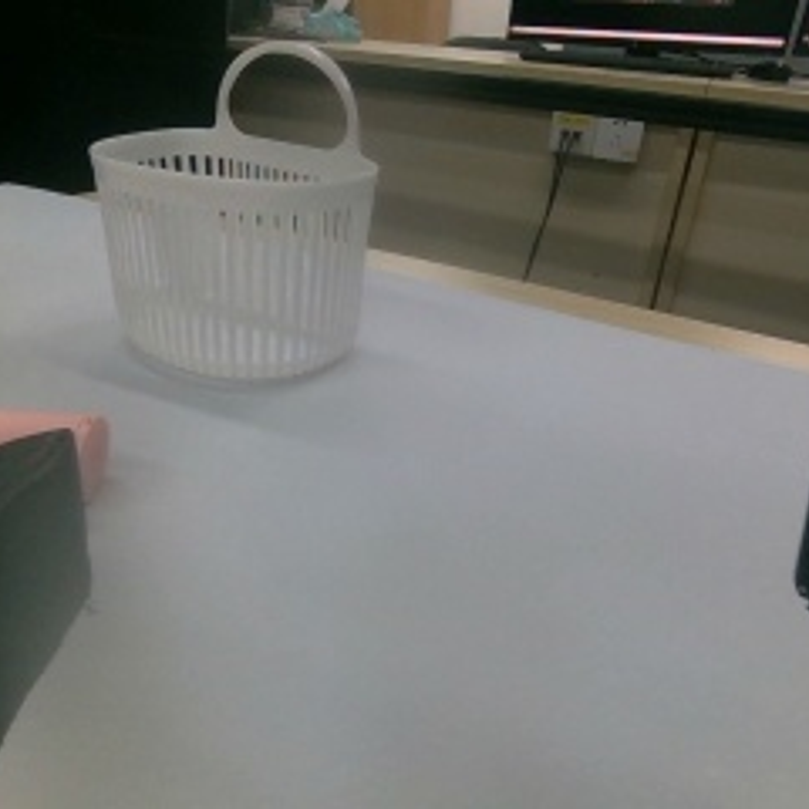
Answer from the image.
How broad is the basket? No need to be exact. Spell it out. Thirteen centimetres.
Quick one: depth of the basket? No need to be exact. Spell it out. Thirty centimetres.
